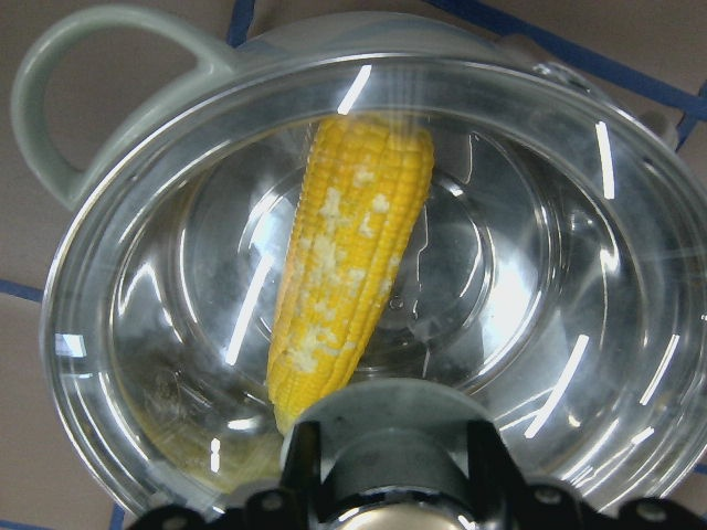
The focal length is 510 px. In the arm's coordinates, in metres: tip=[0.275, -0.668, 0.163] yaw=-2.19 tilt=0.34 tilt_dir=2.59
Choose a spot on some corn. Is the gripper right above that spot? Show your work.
Corn: pixel (369, 166)
Spot straight below the gripper: (378, 324)
Gap right in the picture ≈ -0.003 m
Gap up in the picture ≈ 0.075 m
Picture right, in the arm's axes = (cos(yaw), sin(yaw)) = (cos(-2.19), sin(-2.19)) = (-0.580, -0.814)
Picture up, in the arm's axes = (-sin(yaw), cos(yaw)) = (0.814, -0.580)
Move = gap right · picture right + gap up · picture up = -0.003 · (-0.580, -0.814) + 0.075 · (0.814, -0.580) = (0.063, -0.041) m
Goal = tip + move = (0.275, -0.668) + (0.063, -0.041) = (0.338, -0.709) m
Length of the move = √(0.063² + (-0.041)²) = 0.075 m
Lined up (within 0.02 m)? 0.075 ≥ 0.02, so no
